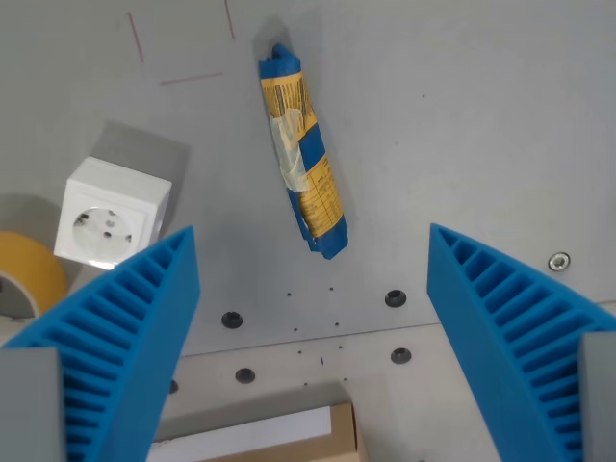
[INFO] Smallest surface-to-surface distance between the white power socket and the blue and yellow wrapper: 8.6cm
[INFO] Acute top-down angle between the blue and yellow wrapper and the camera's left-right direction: 74°
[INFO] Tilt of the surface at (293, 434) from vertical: 3°
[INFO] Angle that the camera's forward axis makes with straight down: 26°
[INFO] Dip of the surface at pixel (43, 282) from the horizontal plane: 89°
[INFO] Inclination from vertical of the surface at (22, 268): 1°
